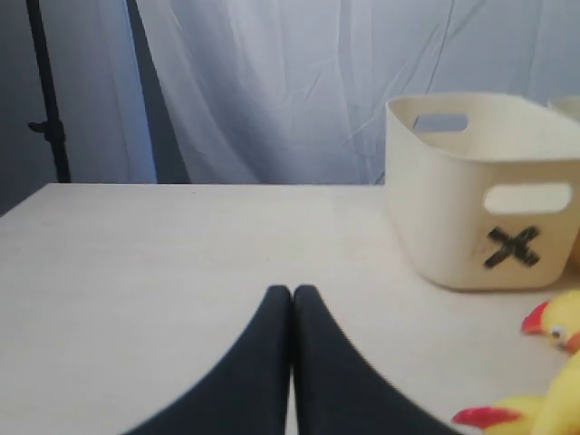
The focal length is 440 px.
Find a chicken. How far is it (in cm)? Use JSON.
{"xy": [512, 416], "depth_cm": 27.0}
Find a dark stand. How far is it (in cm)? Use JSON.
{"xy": [53, 129], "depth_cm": 77.3}
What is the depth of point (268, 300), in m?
0.105
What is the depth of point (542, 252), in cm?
43.7
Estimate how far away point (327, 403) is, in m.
0.066
